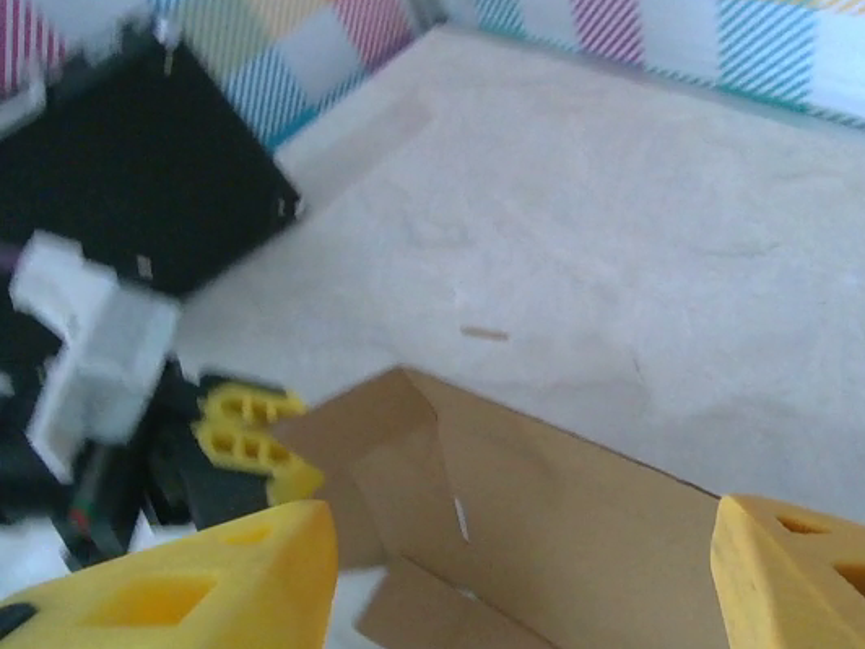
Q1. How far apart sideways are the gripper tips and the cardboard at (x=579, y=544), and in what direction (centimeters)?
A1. right 2.5

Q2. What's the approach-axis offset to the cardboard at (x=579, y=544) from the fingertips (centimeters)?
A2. 11.7

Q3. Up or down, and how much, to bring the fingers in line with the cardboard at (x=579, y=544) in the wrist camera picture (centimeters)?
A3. down 13.1

